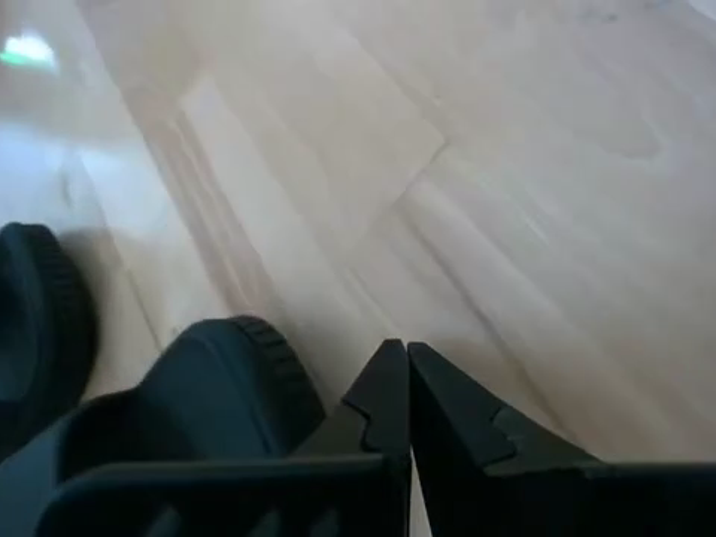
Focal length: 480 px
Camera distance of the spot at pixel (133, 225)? approx. 210 mm
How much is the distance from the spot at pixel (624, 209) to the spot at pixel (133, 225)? approx. 190 mm
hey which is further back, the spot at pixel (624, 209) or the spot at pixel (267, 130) the spot at pixel (267, 130)
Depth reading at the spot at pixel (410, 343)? approx. 106 mm
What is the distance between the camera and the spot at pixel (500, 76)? approx. 106 mm
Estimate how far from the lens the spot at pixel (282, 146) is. approx. 150 mm
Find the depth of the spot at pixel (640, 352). approx. 87 mm
